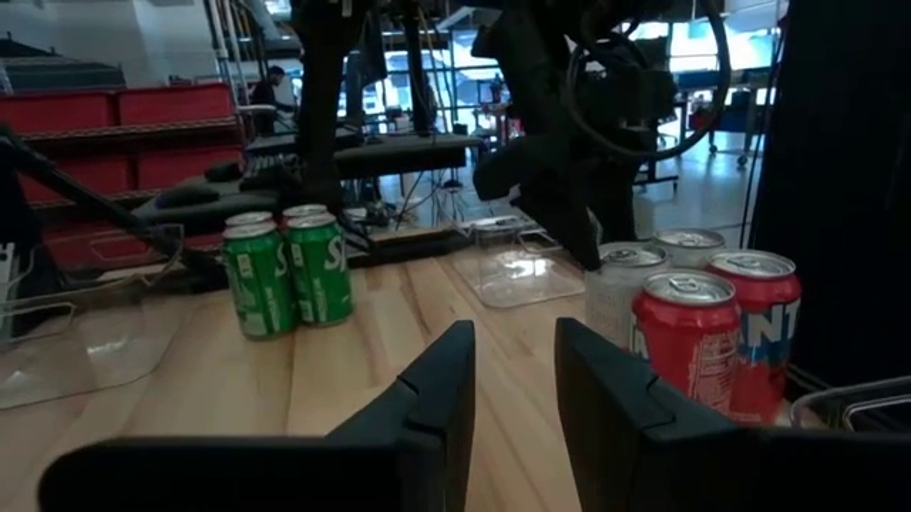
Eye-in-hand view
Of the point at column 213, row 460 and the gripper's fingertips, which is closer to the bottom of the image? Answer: The point at column 213, row 460 is nearer the bottom of the image than the gripper's fingertips.
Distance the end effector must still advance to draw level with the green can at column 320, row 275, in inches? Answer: About 15.0in.
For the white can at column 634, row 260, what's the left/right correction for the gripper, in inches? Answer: I'd say 4.7in right.
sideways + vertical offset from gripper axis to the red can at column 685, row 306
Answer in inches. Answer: Go 5.0in right and 2.8in down.
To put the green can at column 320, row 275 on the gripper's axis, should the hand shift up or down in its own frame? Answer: You'd move down.
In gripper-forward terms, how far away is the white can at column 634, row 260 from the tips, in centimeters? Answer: Around 22.4cm to go.
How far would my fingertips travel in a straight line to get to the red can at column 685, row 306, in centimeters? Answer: 21.2cm away.
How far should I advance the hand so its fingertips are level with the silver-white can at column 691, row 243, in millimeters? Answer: About 255mm.
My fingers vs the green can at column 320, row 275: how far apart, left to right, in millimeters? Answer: About 166mm left, I think.
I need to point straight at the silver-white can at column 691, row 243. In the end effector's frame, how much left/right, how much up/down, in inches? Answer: Move the gripper 6.9in right and 2.5in down.
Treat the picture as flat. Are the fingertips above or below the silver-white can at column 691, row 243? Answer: In the picture, the fingertips are below the silver-white can at column 691, row 243.
